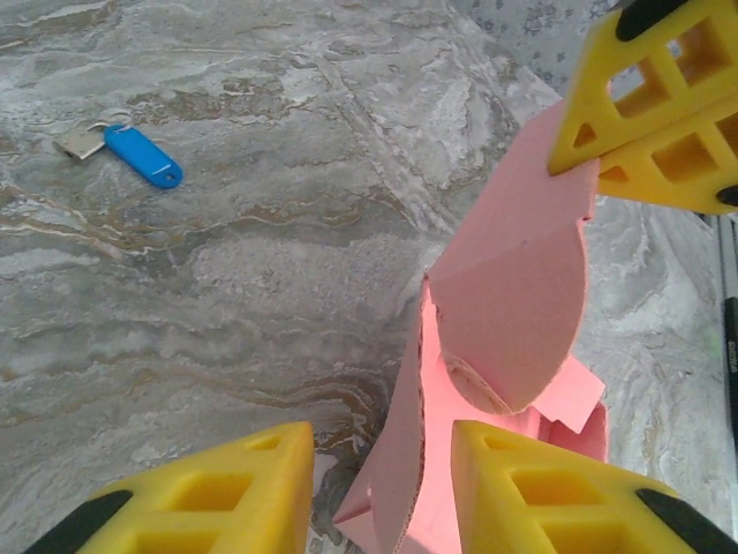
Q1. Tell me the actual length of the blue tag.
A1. Roughly 5 cm at its longest.

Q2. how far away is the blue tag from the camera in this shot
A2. Around 26 cm.

